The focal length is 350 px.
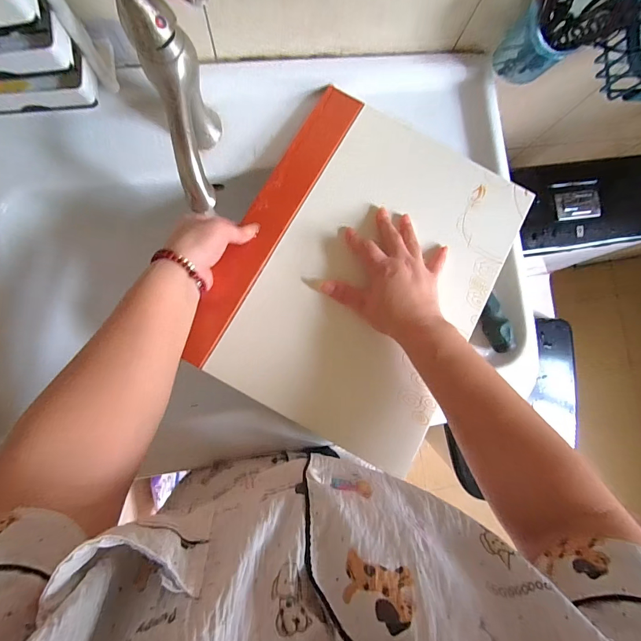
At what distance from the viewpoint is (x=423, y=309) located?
35.1cm

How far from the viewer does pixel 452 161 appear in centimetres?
45.3

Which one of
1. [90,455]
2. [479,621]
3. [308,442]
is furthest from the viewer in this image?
[308,442]

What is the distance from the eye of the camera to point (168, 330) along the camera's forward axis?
30.7 centimetres

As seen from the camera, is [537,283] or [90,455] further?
[537,283]

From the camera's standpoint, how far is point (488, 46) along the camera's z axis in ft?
1.437

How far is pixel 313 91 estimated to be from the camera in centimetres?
45.0

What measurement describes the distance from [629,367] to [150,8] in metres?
1.891

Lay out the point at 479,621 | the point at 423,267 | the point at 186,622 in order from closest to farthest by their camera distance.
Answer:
1. the point at 186,622
2. the point at 479,621
3. the point at 423,267

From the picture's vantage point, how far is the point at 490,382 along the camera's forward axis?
1.007ft

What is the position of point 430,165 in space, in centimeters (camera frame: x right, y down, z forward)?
(14.0, -19.8, 45.2)

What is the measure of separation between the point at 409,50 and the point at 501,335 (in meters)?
0.377

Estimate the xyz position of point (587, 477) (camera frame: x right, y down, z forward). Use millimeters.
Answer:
(191, 112, 254)

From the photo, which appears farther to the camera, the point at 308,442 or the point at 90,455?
the point at 308,442

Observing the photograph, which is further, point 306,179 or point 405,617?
point 306,179

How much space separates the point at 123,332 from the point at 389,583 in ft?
0.829

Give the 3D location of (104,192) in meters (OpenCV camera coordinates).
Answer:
(-0.283, -0.167, 0.465)

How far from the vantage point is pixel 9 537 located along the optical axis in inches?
7.15

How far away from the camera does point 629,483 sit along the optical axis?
1.569 m

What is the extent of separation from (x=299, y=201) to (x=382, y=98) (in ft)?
0.607

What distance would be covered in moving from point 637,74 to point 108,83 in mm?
567

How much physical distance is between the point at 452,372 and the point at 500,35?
0.414 meters

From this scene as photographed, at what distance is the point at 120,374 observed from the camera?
0.272m
